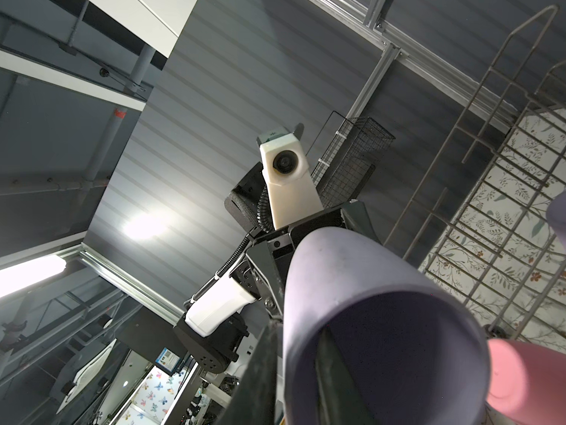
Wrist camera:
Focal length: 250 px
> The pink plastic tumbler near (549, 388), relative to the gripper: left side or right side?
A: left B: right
B
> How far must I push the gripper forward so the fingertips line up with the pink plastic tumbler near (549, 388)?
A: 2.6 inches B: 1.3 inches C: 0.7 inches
A
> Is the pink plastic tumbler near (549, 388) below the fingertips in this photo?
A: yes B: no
A
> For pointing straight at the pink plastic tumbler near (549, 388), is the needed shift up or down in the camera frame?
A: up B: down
B
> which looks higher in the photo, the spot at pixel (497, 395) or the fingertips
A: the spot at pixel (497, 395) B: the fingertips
B
